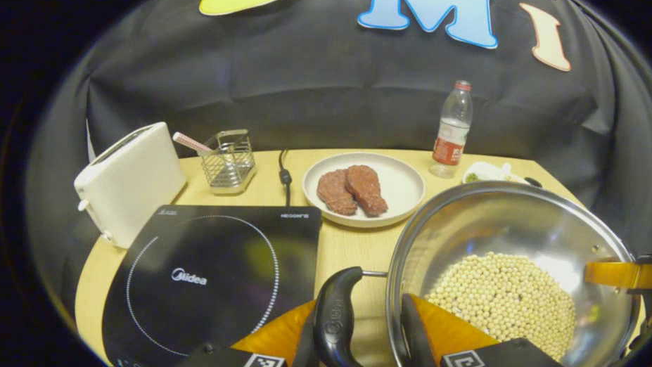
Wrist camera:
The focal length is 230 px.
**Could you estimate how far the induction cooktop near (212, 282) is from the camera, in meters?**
0.193 meters

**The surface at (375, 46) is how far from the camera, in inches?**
16.4 inches

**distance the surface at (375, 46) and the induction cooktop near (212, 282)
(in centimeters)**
56.8 centimeters

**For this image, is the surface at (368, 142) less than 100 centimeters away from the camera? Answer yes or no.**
yes

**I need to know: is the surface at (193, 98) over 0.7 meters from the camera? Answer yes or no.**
no

